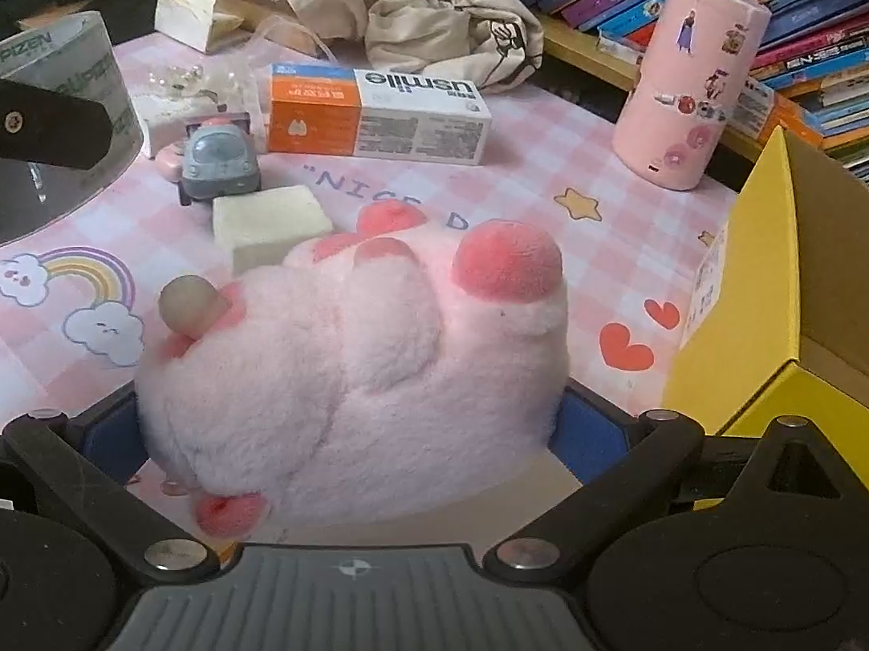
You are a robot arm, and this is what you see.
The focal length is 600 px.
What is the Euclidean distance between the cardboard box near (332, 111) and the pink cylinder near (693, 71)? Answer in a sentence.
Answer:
That's roughly 26.6 cm.
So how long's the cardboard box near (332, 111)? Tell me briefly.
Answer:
Best guess, 14.5 cm.
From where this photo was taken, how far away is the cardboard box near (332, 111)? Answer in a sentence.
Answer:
I'd say 37.4 cm.
